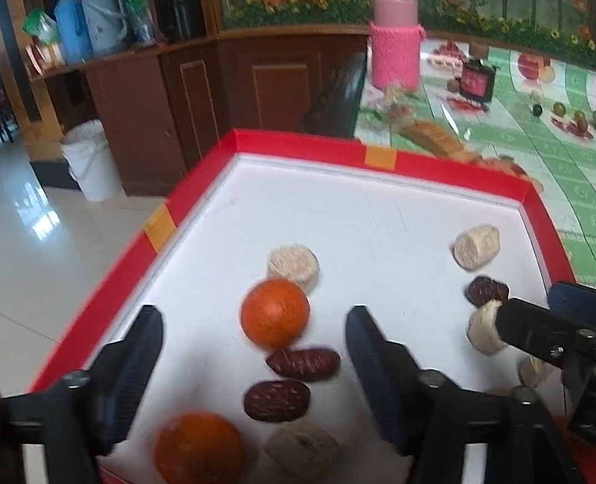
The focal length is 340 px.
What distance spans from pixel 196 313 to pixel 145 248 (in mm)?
48

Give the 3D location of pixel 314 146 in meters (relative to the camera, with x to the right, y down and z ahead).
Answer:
(0.014, -0.077, 0.269)

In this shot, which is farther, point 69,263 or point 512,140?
point 69,263

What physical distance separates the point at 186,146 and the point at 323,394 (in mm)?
1433

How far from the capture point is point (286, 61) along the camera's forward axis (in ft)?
3.975

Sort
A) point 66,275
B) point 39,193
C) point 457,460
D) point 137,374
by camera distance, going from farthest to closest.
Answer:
point 39,193 > point 66,275 > point 137,374 > point 457,460

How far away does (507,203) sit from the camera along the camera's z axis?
0.249m

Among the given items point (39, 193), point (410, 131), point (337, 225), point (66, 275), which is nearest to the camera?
point (337, 225)

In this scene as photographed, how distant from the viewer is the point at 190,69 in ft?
3.947

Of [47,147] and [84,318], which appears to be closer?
[84,318]

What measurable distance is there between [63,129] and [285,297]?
6.419 feet

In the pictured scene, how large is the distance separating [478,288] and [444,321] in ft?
0.089

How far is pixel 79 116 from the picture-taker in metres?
1.560

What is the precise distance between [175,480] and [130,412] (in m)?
0.042

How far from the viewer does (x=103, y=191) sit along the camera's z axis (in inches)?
62.35

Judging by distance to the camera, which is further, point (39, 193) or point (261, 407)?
point (39, 193)

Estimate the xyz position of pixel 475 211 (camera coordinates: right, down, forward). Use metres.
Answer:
(0.140, -0.022, 0.244)

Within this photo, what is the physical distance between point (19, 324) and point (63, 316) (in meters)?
0.233

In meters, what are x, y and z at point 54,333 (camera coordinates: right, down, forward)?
(-0.877, 0.357, 0.992)

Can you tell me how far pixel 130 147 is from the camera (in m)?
1.413

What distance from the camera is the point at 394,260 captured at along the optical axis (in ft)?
0.679

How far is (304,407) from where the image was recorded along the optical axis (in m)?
0.132

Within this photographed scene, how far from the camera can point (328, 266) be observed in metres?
0.202
